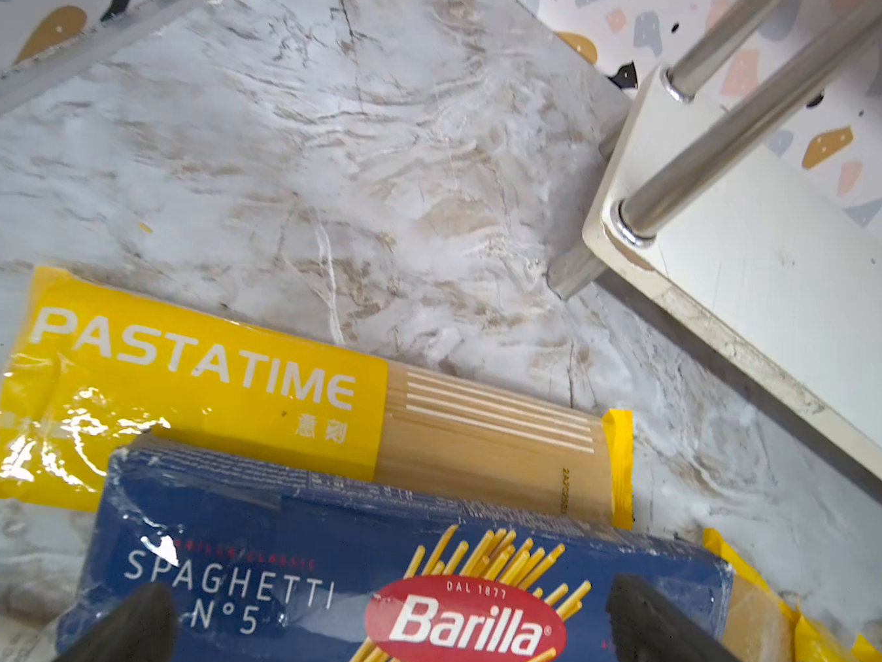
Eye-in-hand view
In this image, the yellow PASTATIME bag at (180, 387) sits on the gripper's left.
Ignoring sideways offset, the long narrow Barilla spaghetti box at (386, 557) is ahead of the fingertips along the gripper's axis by 2.2 in.
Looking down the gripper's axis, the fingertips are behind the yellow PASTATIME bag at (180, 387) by 3.9 in.
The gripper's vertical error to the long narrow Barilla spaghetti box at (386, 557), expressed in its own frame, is 2.0 in down.
